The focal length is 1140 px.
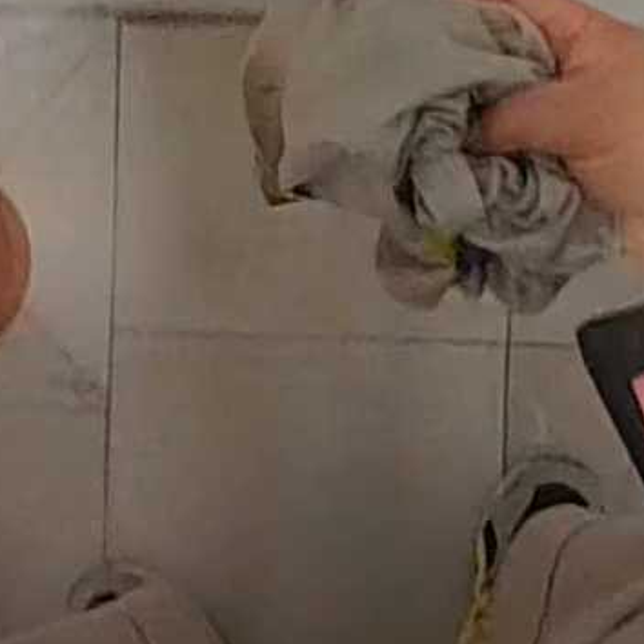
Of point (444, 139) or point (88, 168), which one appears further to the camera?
point (88, 168)

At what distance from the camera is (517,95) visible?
0.39 m

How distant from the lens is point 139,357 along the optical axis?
850 millimetres

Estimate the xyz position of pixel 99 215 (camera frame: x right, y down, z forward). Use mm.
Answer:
(-168, -80, 854)

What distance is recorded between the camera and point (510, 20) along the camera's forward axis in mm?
390

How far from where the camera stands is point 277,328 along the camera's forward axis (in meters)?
0.87

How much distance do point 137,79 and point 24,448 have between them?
0.29 meters

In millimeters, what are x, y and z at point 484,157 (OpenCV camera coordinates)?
(55, -56, 390)

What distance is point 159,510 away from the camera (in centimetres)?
87.2

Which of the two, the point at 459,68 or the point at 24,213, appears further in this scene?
the point at 24,213

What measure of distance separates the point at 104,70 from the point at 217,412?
0.891 feet

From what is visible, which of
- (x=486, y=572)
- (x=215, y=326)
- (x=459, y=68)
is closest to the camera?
(x=459, y=68)

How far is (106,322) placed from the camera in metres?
0.85

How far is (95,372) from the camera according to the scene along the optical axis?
2.778 ft

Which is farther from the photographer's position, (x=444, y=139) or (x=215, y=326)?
(x=215, y=326)

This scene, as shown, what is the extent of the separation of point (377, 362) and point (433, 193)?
50.4 cm

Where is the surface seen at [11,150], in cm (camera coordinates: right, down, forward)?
(-23.5, -13.0, 85.6)

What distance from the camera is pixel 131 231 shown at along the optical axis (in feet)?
2.80

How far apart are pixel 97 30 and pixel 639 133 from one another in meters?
0.55

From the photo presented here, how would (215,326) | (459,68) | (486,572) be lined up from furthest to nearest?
(215,326)
(486,572)
(459,68)

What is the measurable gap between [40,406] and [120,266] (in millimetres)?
121

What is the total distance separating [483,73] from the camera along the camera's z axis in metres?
0.38

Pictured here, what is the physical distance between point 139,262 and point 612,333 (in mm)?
524
